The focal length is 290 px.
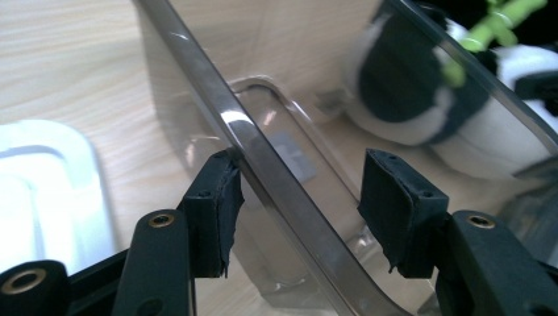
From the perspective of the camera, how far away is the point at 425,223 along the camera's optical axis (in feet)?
0.244

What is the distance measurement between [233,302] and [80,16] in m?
0.287

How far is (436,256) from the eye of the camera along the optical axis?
75 mm

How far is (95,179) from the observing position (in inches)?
7.23

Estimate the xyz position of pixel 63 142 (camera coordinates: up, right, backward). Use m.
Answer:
(0.010, -0.143, -0.189)

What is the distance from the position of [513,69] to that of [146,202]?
12.50 inches

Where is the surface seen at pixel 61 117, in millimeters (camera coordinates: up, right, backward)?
(30, -160, -209)

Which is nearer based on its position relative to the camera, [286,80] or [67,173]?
[67,173]

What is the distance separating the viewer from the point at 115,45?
0.855 ft

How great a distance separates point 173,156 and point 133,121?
4.3cm

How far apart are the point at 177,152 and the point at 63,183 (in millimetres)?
73

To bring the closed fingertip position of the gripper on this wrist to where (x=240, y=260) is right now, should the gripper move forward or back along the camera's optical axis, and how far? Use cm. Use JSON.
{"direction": "forward", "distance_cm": 7.9}

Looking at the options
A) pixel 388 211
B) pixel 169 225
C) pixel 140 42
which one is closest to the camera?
pixel 169 225

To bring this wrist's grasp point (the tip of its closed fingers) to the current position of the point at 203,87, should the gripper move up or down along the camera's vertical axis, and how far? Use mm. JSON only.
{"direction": "up", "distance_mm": 32}

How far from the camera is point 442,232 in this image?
0.073 meters

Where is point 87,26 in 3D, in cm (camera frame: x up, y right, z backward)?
(12.2, -17.7, -26.2)

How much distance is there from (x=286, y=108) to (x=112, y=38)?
17.5 centimetres

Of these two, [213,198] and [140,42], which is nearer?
[213,198]

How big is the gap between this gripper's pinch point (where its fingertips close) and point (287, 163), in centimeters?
13.3

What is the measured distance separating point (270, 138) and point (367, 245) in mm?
121

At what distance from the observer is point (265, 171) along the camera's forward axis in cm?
8.7

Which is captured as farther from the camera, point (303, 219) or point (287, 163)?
point (287, 163)

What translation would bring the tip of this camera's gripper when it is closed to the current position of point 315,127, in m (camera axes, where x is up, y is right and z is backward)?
(0.038, 0.026, -0.166)

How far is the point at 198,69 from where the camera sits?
10.1 centimetres

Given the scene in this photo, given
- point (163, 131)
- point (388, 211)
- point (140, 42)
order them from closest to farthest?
point (388, 211) → point (163, 131) → point (140, 42)

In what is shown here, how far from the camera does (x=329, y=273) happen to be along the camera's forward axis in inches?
3.02

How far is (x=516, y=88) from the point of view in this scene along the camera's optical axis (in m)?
0.242
